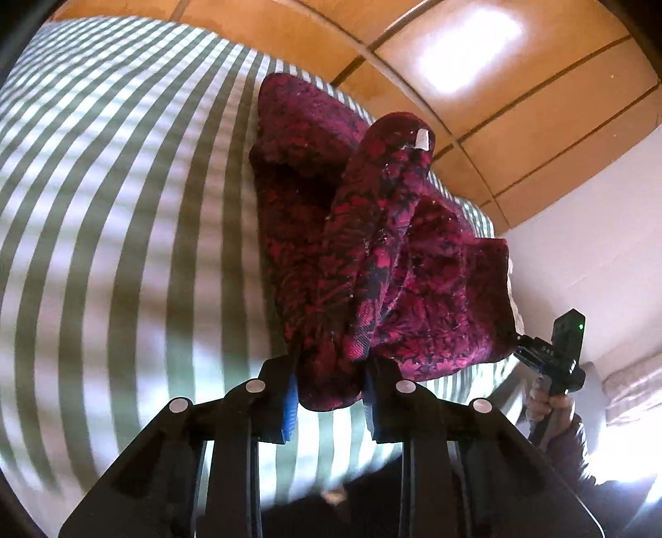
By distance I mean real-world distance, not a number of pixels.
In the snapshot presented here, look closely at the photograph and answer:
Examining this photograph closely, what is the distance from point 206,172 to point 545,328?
4.472ft

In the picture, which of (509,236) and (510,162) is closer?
(510,162)

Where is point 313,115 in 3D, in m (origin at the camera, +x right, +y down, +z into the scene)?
(-0.017, -0.150, 0.204)

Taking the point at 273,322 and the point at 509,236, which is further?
the point at 509,236

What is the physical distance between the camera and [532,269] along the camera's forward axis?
0.969m

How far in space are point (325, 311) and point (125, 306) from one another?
9.5 centimetres

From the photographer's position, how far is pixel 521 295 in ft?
3.296

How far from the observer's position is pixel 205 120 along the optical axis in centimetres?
17.4

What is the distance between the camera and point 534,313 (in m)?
0.934

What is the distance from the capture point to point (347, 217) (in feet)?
0.360

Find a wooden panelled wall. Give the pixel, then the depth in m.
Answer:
[475, 83], 0.415 m

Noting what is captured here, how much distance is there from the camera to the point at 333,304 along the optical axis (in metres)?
0.103

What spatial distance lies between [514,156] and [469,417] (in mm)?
949

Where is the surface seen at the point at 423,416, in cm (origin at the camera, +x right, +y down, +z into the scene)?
(2.6, 4.0, 6.0)

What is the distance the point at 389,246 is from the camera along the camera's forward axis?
0.106 m

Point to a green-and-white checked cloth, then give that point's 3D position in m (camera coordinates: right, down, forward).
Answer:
(123,248), at (-0.106, -0.014, 0.098)

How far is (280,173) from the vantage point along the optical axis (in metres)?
0.188

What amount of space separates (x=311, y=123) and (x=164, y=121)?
126 mm

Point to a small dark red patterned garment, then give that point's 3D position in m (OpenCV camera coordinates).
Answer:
(372,257), at (0.017, -0.008, 0.104)

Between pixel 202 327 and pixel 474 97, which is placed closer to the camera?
pixel 202 327
